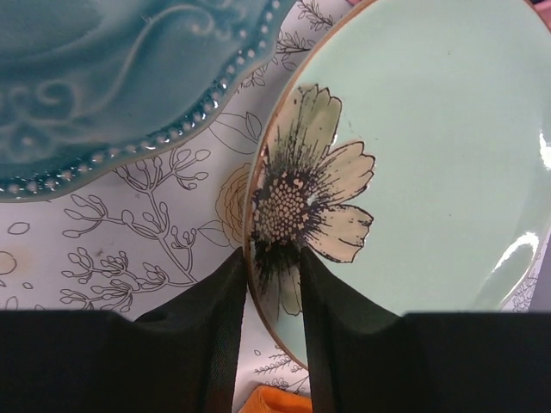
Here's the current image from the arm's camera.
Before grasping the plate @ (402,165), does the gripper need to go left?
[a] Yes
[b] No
[b] No
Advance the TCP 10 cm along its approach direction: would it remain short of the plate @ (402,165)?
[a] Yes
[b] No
[b] No
